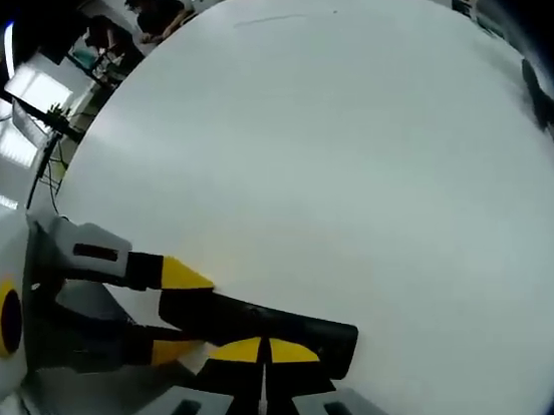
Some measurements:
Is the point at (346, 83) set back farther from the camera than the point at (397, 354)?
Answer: yes
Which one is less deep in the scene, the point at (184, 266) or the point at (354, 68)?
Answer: the point at (184, 266)
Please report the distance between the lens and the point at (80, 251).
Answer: 74 millimetres
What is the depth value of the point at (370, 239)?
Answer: 132 millimetres
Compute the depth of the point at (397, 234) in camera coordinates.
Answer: 128 millimetres
